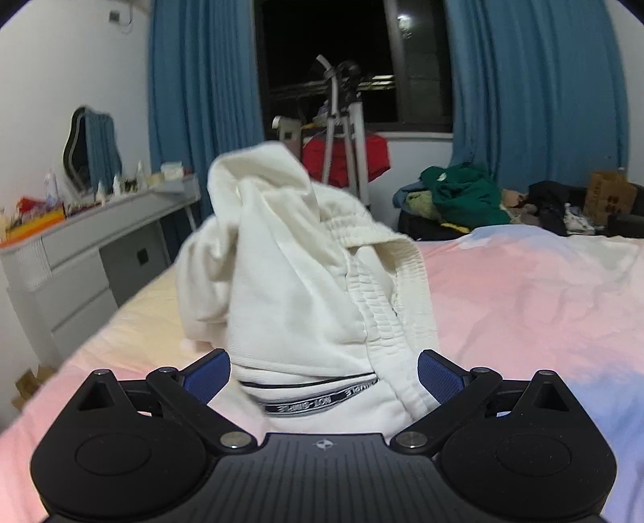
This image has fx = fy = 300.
[request] What's the z-distance of the red cloth at [374, 157] from the camera? Roughly is fine. Say it as you would aloud.
[reply] One thousand two hundred ninety-one millimetres
[request] Need the closer of the grey dresser at [81, 258] and the green garment at [463, 197] to the camera.
[reply] The grey dresser
[request] Using depth, how far is the green garment at [463, 197] from the grey dresser at [81, 258]? Roughly is fine. Say it as you would aloud.
[reply] One thousand six hundred three millimetres
[request] What's the range from the camera to the garment steamer stand at [358, 144]? Roughly is fine. Say it as you would aloud.
[reply] One thousand seventy millimetres
